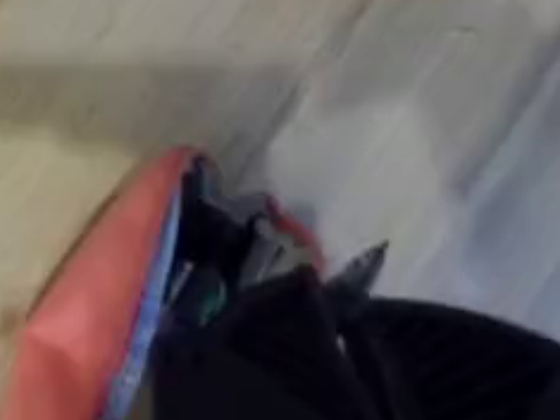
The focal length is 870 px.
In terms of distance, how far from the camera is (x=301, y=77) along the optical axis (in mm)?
412

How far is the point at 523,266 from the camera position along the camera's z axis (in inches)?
17.16

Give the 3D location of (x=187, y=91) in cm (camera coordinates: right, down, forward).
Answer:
(-4.3, -5.4, 39.9)

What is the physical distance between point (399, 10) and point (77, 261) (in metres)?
0.198

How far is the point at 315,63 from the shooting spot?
0.414 m

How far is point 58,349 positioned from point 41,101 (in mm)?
121

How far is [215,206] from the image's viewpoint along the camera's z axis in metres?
0.360

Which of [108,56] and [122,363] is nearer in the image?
[122,363]

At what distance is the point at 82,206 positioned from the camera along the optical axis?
15.17 inches

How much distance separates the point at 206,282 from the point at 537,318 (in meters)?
0.167

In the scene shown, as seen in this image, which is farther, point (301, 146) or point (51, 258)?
point (301, 146)

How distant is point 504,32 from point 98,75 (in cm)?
19.2

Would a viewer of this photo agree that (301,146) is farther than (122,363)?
Yes

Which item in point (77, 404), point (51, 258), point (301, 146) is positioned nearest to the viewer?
point (77, 404)

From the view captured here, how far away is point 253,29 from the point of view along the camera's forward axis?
0.408 meters

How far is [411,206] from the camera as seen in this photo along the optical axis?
42.3cm

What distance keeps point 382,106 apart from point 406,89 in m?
0.014

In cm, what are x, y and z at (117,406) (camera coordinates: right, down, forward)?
(-6.0, 7.3, 31.4)

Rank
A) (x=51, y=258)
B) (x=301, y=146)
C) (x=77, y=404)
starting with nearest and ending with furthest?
(x=77, y=404), (x=51, y=258), (x=301, y=146)

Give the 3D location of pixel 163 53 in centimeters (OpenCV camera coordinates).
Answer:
(-5.4, -7.1, 39.7)

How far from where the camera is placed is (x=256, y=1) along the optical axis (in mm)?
408

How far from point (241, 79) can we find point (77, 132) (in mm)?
80

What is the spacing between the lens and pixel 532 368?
163 mm
